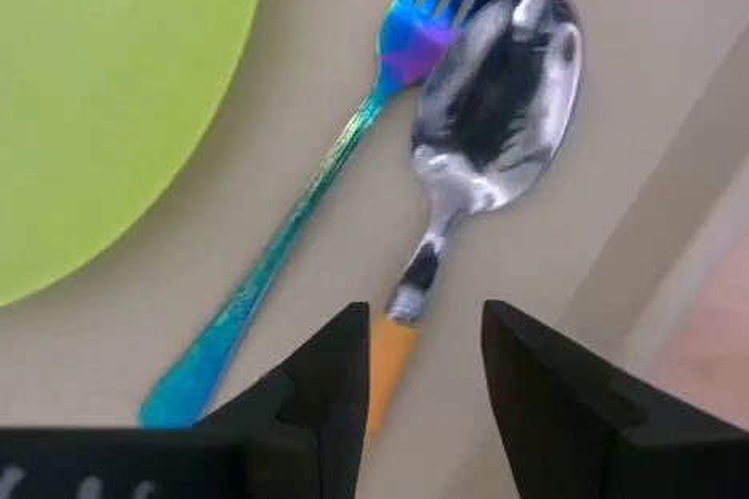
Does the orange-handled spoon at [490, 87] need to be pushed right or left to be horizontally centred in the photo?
left
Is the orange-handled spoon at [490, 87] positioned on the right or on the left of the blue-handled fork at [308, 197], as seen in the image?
right
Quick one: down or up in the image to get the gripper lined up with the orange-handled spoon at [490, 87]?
up
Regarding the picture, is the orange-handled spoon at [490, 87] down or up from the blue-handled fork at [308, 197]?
up
